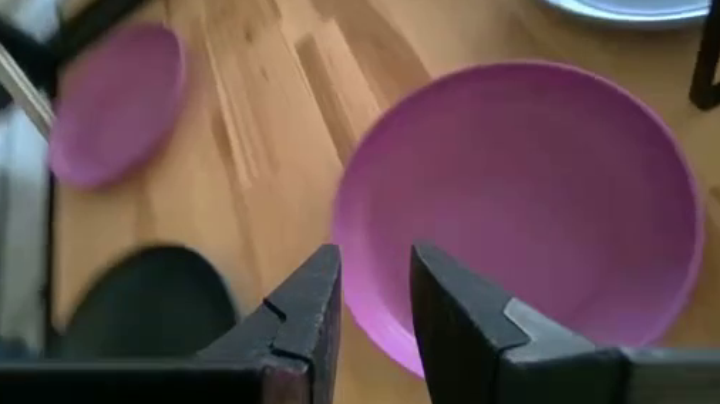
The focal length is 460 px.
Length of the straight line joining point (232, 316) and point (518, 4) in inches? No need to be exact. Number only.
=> 12
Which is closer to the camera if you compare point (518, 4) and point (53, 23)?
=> point (518, 4)
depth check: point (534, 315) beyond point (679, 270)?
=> No
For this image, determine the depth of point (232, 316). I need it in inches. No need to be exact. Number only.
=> 12
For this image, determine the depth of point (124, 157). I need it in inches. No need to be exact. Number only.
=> 18
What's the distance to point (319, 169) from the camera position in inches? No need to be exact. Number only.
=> 14
